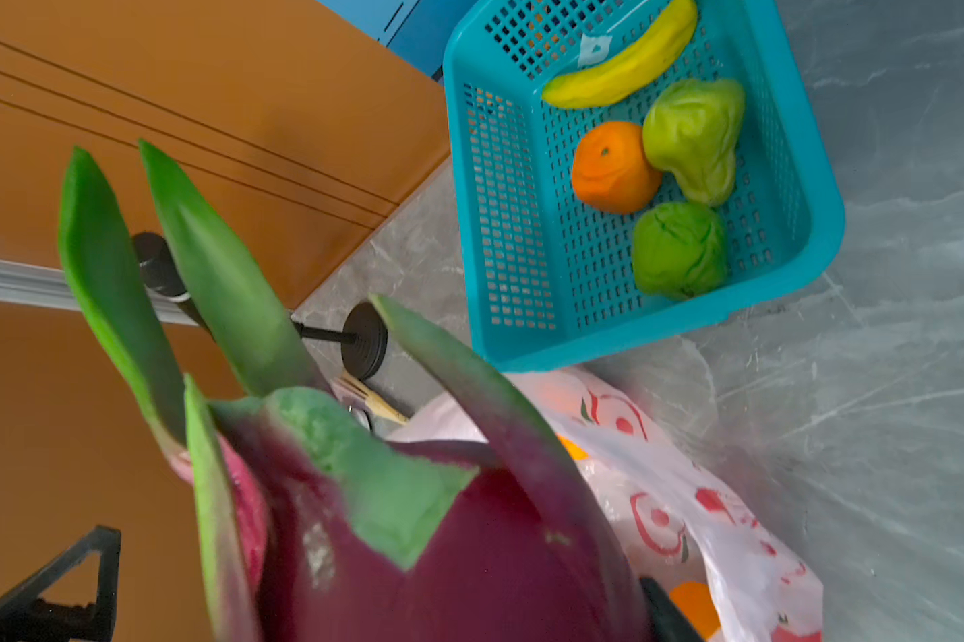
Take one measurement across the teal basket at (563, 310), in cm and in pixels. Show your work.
True size: about 28.7 cm
Edge pixels: (454, 169), (817, 130)
Apparent size = sqrt((817 - 454)^2 + (169 - 130)^2) = 365 px
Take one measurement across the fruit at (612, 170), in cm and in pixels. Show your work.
True size: about 7.6 cm
Edge pixels: (594, 129), (631, 212)
Apparent size = sqrt((631 - 594)^2 + (212 - 129)^2) = 91 px
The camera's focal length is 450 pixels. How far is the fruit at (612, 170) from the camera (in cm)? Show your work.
Distance = focal length * true size / apparent size = 450 * 7.6 / 91 = 37.6 cm
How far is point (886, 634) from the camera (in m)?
0.273
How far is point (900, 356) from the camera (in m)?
0.282
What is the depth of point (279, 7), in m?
0.442
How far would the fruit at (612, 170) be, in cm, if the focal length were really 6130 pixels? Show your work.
Distance = focal length * true size / apparent size = 6130 * 7.6 / 91 = 512.0 cm
